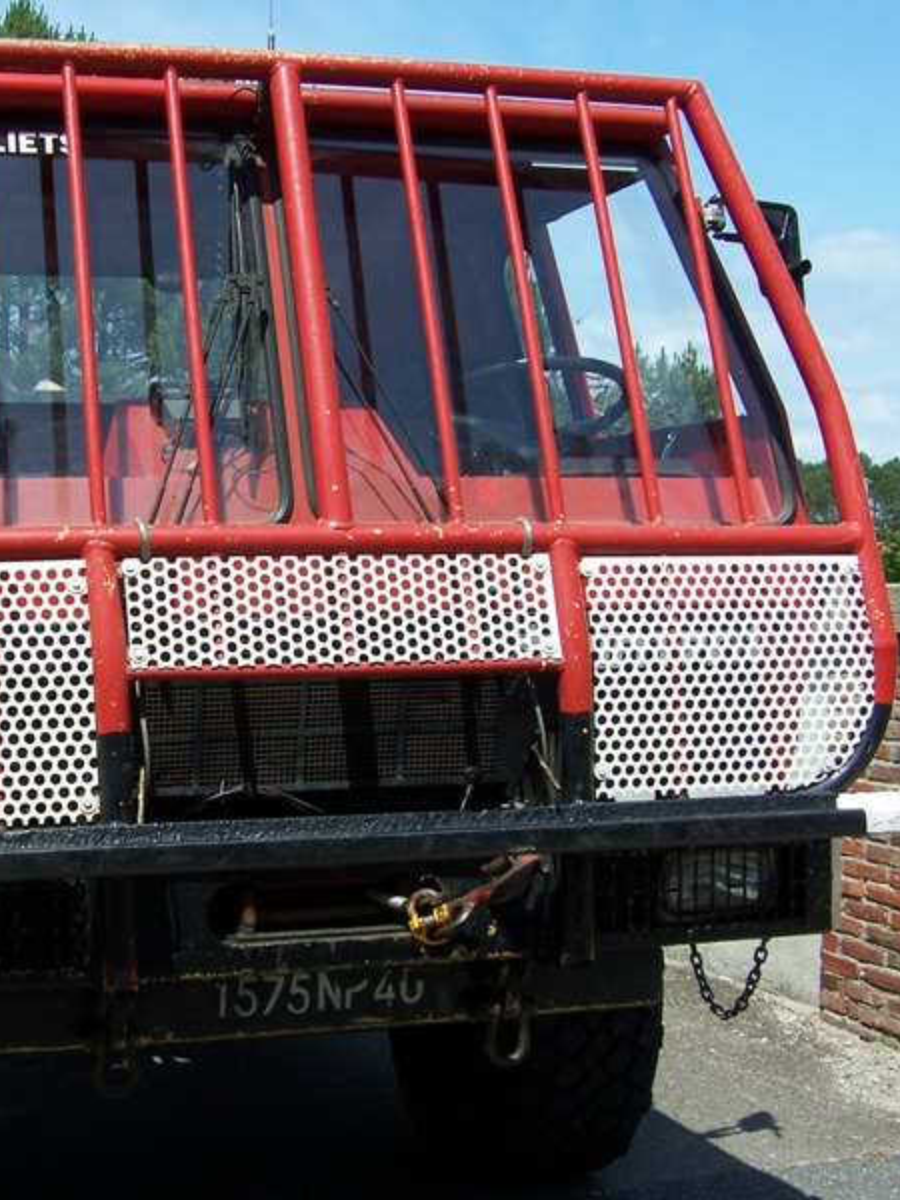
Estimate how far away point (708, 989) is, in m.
3.516
